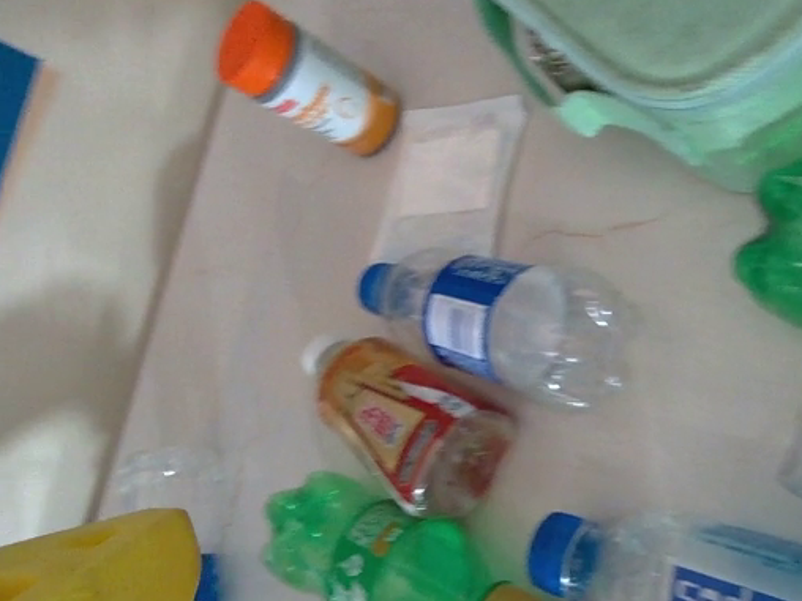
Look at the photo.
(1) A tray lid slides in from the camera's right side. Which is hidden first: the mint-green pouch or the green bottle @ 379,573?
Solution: the mint-green pouch
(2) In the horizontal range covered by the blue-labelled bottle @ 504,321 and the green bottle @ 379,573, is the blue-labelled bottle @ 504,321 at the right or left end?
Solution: right
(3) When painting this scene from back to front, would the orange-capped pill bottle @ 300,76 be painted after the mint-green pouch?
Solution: no
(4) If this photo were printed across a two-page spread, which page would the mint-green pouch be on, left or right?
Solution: right
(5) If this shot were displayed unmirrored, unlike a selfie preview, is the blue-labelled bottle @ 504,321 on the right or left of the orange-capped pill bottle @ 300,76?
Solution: right
